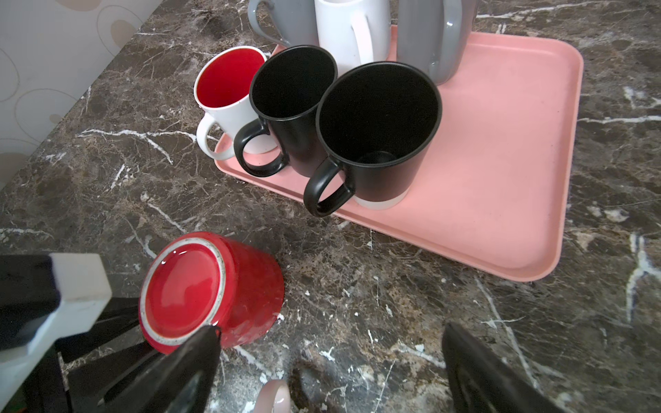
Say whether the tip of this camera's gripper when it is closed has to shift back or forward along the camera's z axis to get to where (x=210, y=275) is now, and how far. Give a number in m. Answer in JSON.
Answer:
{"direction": "forward", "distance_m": 0.073}

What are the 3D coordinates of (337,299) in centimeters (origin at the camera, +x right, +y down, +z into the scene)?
(0.7, 8.7, 22.5)

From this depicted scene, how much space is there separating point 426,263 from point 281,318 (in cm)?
15.1

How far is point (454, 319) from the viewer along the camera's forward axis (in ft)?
0.657

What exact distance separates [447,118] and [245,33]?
14.67 inches

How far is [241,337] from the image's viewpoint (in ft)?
0.605

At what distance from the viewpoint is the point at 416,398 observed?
18.7cm

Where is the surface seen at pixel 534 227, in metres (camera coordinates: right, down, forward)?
(0.185, 0.020, 0.209)

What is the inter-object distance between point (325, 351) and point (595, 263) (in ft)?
0.793

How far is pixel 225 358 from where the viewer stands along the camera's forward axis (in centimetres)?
22.6

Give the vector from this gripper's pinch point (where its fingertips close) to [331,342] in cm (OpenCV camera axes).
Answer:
(0.2, 6.9, 11.9)

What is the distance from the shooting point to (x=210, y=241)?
0.176m

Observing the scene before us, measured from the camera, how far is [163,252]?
0.593 feet

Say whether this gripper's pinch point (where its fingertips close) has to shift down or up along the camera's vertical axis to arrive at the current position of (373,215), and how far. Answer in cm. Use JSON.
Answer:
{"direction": "up", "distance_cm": 4.0}

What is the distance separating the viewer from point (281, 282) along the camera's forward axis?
0.763 feet

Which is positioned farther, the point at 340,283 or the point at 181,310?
the point at 340,283

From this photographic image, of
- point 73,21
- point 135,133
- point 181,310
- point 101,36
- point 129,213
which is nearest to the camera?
point 181,310

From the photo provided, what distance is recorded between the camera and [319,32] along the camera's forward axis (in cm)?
28.5

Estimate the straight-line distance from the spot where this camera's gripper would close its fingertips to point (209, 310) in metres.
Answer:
0.103

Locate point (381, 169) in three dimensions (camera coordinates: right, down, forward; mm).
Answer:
(34, -21, 153)

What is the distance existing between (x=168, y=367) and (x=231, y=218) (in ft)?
0.732

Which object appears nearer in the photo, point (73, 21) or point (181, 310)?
point (181, 310)

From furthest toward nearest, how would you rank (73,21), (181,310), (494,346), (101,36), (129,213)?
(101,36)
(73,21)
(129,213)
(494,346)
(181,310)

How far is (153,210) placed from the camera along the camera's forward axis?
310mm

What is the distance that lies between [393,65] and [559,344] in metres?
0.241

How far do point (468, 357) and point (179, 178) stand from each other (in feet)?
1.189
